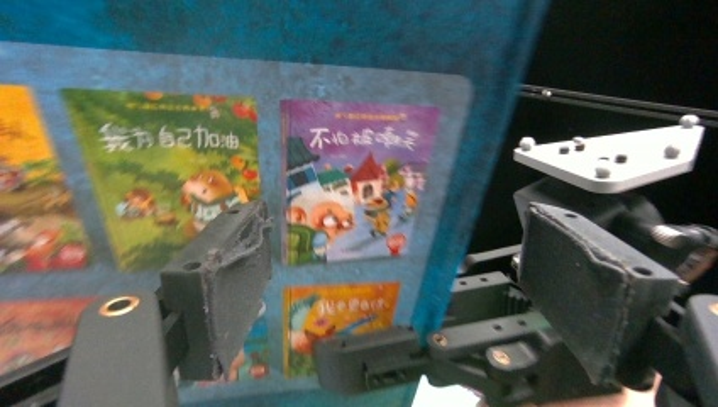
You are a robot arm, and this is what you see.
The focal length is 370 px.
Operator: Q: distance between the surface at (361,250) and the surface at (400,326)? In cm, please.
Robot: 3.9
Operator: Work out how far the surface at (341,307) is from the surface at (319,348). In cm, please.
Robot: 1.8
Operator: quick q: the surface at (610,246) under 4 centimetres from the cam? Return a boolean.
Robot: false
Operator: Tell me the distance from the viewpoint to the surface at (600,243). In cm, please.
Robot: 9.4
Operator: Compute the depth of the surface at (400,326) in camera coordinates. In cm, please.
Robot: 15.2
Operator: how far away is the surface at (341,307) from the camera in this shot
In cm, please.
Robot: 14.8
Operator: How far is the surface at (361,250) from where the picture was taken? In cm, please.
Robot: 14.1
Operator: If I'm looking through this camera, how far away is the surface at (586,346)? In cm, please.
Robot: 10.2
